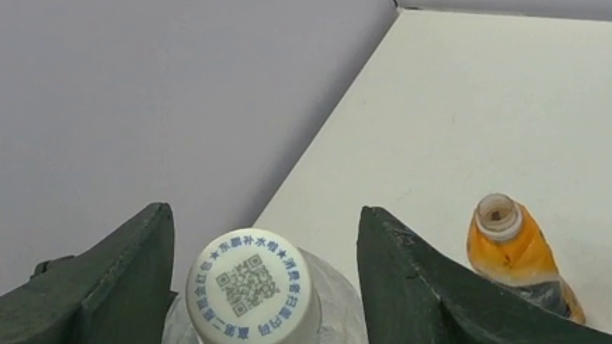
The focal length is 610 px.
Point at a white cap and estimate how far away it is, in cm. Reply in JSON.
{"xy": [253, 308], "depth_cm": 13.9}
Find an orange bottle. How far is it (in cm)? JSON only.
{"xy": [510, 254], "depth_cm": 43.3}
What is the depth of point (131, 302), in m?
0.102
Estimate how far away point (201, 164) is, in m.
0.782
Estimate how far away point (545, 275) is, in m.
0.441
